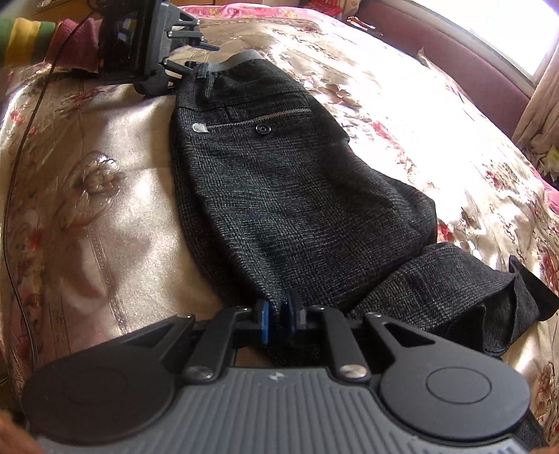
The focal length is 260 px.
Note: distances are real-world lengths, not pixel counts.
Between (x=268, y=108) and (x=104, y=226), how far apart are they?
201 millimetres

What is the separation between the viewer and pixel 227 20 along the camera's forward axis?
0.62 m

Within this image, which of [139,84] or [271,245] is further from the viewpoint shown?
[139,84]

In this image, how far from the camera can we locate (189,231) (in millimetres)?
182

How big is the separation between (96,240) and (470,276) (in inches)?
11.00

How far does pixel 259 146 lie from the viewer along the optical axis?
240 mm

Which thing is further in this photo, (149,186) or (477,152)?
(477,152)

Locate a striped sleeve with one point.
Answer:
(17, 38)

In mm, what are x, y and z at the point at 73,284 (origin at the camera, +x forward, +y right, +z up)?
(137, -140, -34)

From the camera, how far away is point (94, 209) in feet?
0.53

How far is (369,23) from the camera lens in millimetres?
1571

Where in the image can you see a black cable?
(15, 165)

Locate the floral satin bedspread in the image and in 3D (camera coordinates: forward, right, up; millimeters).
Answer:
[105, 196], at (170, -134, 31)

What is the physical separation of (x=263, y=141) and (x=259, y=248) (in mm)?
120

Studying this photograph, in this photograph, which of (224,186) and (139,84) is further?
(139,84)

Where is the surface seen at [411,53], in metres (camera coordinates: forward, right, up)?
(1.506, 1.080, 1.462)

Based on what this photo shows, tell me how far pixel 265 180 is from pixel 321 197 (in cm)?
5.1

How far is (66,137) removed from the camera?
0.20 m

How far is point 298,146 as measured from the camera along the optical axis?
24.7 cm

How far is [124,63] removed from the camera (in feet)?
0.60
